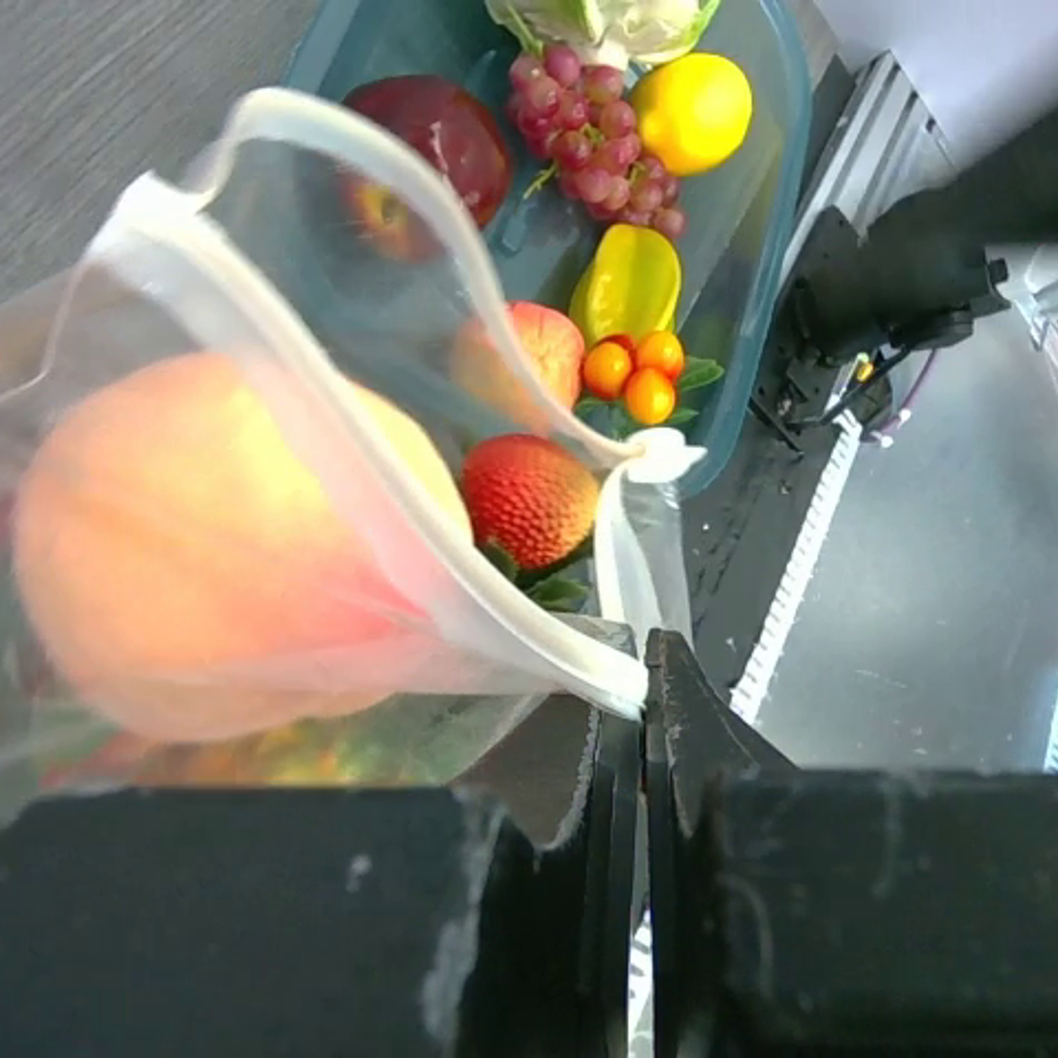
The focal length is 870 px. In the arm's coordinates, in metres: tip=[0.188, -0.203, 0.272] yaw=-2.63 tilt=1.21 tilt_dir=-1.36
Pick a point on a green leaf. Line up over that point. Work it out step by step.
Green leaf: pixel (702, 373)
Where the gripper would land: (240, 692)
Error right in the image ~ 0.194 m
Error up in the image ~ 0.168 m
Image right, in the arm's axes = (cos(yaw), sin(yaw)) = (cos(-2.63), sin(-2.63)) = (-0.872, -0.490)
Image up, in the arm's axes = (-sin(yaw), cos(yaw)) = (0.490, -0.872)
Move = error right * image right + error up * image up = 0.194 * (-0.872, -0.490) + 0.168 * (0.490, -0.872) = (-0.087, -0.242) m
Goal = tip + move = (0.188, -0.203) + (-0.087, -0.242) = (0.101, -0.445) m
Length of the move = sqrt((-0.087)**2 + (-0.242)**2) = 0.257 m
Lined up to begin with (within 0.02 m)? 0.257 >= 0.02, so no
